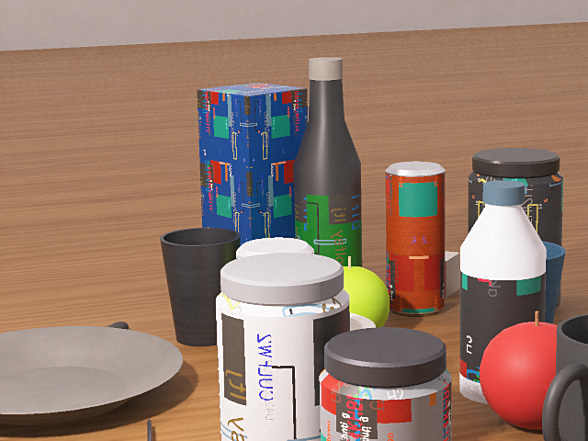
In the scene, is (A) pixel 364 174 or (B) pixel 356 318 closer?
(B) pixel 356 318

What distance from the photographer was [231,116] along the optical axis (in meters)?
1.18

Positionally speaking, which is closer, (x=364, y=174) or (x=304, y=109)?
(x=304, y=109)

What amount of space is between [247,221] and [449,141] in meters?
1.01

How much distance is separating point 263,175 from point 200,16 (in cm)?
298.2

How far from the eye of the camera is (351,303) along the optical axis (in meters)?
1.10

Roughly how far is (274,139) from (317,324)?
41.6 centimetres

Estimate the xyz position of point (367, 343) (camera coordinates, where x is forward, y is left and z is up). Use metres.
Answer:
(0.779, -0.043, -0.072)

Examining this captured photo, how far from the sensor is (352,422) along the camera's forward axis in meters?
0.75

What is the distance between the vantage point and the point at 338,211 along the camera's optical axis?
116.8cm

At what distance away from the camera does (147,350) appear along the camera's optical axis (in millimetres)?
1062

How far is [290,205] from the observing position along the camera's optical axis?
121.5 cm

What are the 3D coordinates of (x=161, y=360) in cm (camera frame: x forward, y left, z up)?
(103.7, 10.3, -10.9)

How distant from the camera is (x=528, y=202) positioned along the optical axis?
1.16 m

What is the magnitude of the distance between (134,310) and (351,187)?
23.8 cm

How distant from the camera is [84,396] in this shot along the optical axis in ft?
3.28

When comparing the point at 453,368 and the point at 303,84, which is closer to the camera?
the point at 453,368
